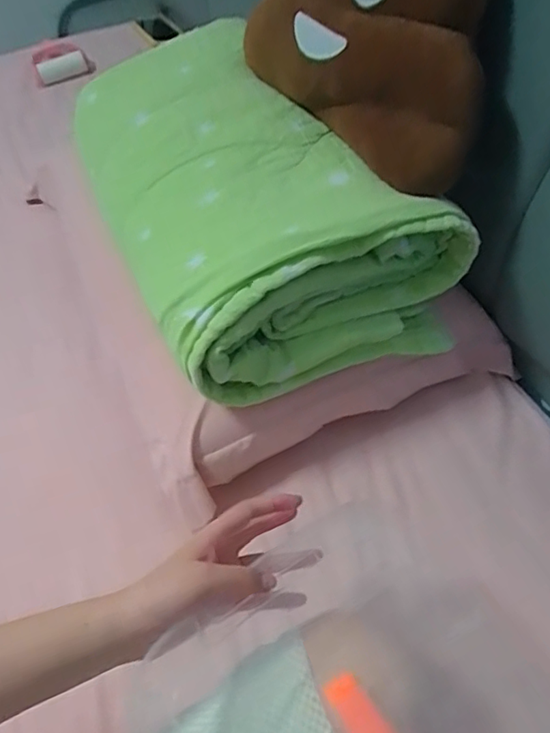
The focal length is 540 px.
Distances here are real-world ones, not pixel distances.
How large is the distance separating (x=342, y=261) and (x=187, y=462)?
0.819 ft

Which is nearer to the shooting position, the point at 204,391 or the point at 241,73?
the point at 204,391

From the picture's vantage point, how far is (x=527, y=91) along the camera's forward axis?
1.631 ft

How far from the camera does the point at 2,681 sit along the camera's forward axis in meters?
0.332

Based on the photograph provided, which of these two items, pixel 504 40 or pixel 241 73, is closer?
pixel 504 40

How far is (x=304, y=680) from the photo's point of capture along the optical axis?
1.192ft

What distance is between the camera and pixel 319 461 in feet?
1.878

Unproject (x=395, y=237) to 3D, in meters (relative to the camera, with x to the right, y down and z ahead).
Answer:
(0.109, -0.116, 0.492)

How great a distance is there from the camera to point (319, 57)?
1.745 ft

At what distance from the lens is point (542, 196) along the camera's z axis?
528mm

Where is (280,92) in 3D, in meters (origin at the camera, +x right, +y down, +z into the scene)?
(0.006, -0.312, 0.624)

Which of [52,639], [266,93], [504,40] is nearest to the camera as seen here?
[52,639]

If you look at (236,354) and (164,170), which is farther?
(164,170)

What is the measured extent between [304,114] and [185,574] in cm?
49.9

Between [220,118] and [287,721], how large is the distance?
1.884 feet

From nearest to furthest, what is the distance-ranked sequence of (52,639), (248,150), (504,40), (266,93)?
(52,639) < (504,40) < (248,150) < (266,93)

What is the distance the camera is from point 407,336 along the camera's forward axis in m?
0.570

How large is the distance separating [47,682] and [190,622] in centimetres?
9.3

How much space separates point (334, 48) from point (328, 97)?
0.169 ft

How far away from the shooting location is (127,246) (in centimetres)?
63.3

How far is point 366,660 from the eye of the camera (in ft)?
1.201

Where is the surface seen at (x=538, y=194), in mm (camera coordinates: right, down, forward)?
(256, -167, 528)

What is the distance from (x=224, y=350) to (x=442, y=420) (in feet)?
0.885
